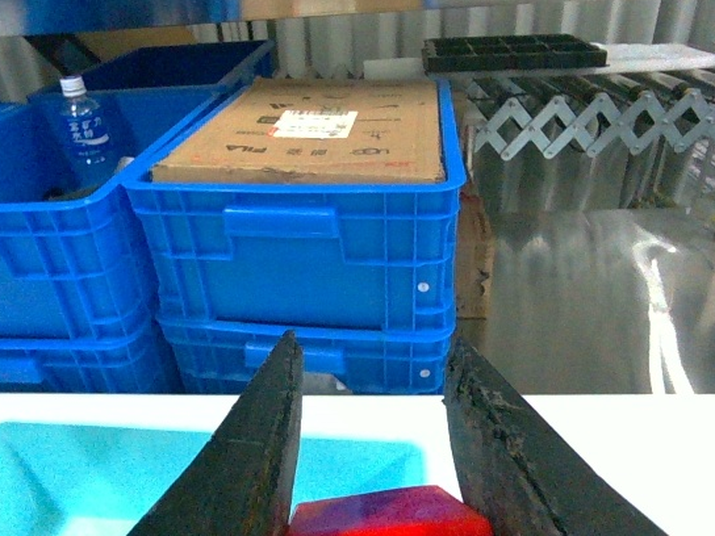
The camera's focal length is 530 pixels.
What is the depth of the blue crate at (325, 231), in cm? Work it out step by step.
Actual size ≈ 30.4 cm
Endpoints: (156, 270), (458, 201)
Size in the image = √((458 − 156)² + (270 − 201)²) = 310 px
Distance = focal length × actual size ÷ size in the image = 530 × 30.4 ÷ 310 = 52.0 cm
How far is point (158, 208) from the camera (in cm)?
49.8
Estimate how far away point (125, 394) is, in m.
0.549
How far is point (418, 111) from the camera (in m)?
0.683
